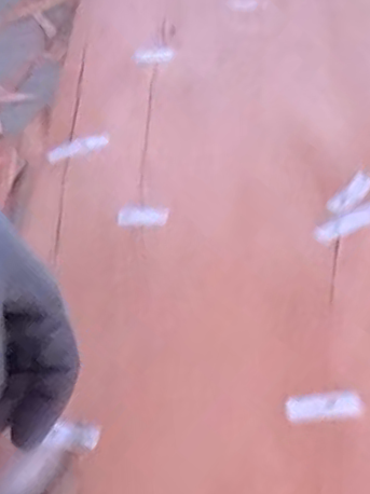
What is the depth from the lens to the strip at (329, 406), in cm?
41.3
